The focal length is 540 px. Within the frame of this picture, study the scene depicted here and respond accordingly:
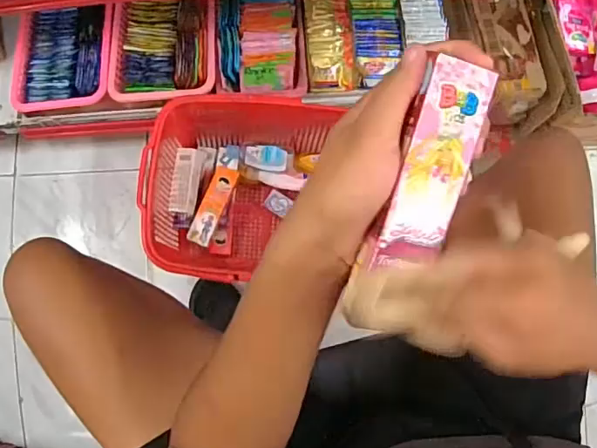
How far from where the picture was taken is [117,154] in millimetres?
1032

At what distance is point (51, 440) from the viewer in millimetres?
993

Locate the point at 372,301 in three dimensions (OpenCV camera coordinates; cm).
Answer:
(3.8, 4.1, 27.8)

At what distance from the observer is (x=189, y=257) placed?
3.311ft

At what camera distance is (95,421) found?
46.7cm

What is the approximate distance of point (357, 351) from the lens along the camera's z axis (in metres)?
0.650

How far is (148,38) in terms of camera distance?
93.3 cm

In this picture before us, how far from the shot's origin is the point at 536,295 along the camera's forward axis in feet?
0.882

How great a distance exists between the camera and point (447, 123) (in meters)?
0.269

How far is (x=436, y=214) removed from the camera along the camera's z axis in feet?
0.938

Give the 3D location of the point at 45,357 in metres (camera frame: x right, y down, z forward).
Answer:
(-0.250, 0.137, 0.477)

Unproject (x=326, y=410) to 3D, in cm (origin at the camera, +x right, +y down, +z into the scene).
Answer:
(3.2, 24.2, 66.1)
